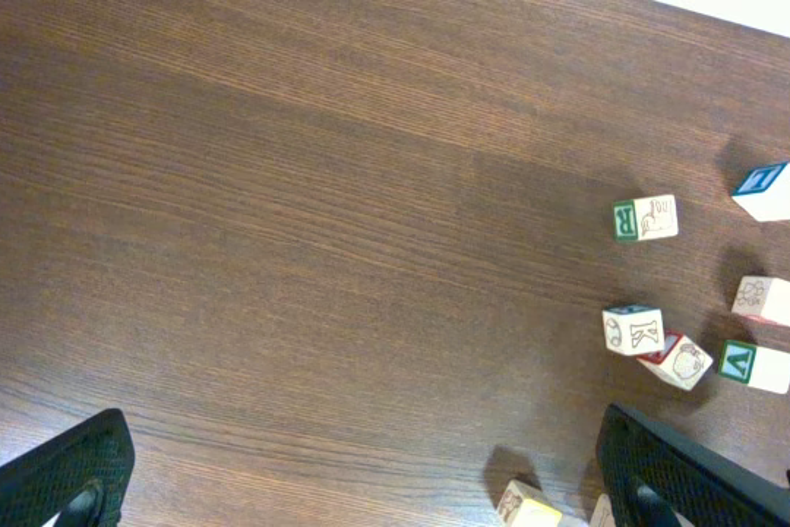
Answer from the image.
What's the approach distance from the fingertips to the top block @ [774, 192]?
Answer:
0.264 meters
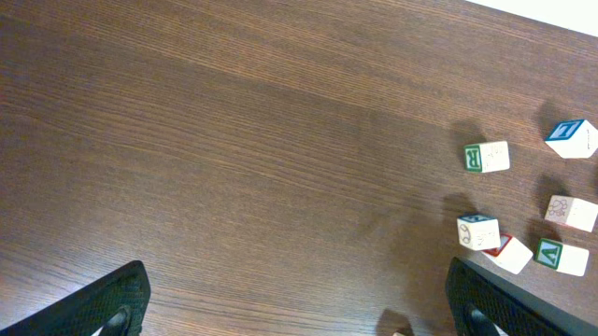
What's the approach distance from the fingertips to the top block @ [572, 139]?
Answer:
0.235 meters
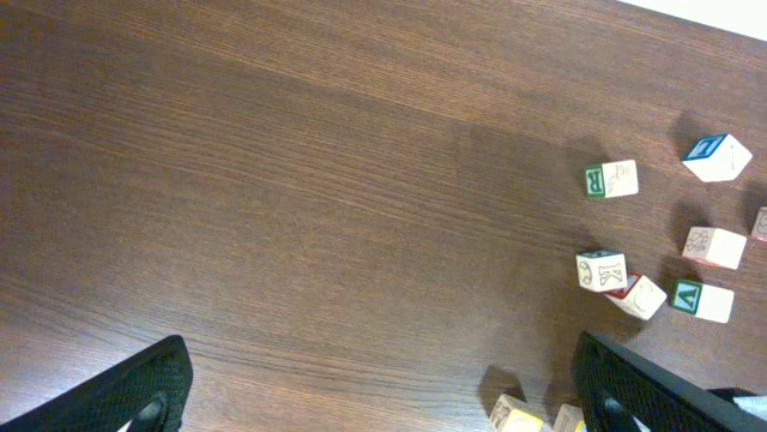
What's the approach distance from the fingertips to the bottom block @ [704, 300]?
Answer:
0.211 meters
